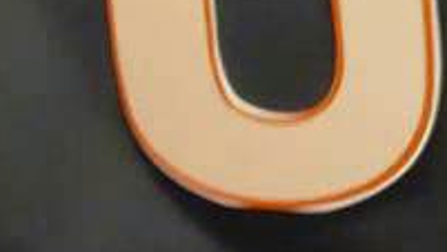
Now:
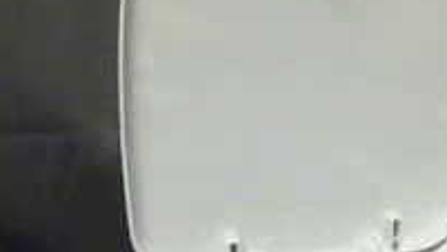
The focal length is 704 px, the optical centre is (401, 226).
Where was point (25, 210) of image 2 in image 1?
out of view
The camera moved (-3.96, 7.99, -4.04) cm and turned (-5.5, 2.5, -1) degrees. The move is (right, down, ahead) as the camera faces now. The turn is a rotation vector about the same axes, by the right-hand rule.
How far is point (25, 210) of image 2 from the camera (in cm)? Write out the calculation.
Match in image 1: out of view, so can't triangulate
Estimated depth ≈ 61.1 cm
